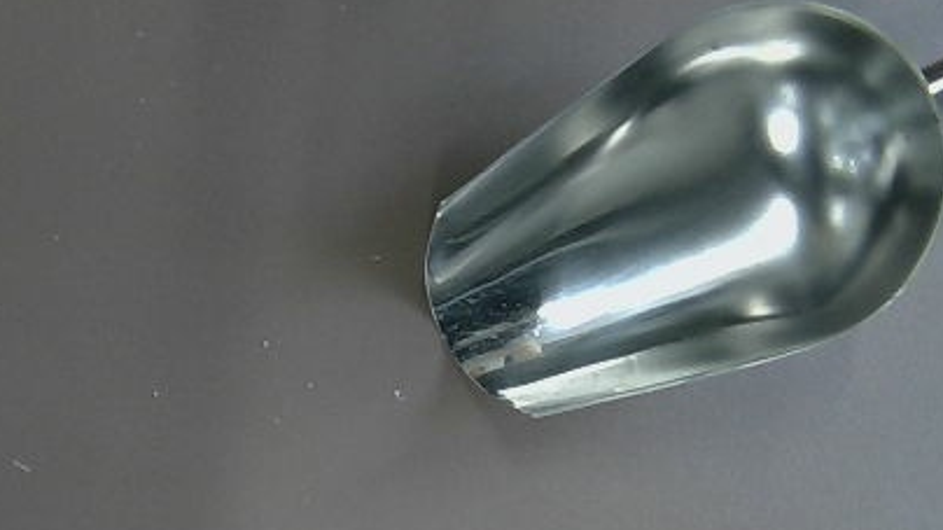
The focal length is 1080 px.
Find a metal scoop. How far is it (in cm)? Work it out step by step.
Location: (729, 204)
Opposite edges: (716, 14), (876, 310)
Span in pixels = sqrt((876 - 716)^2 + (310 - 14)^2) = 336 px
Actual span: about 9.8 cm
Distance from the camera = focal length * actual span / span in pixels = 1080 * 9.8 / 336 = 31.5 cm
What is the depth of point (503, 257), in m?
0.324
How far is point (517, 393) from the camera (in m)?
0.336
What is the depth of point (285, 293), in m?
0.338
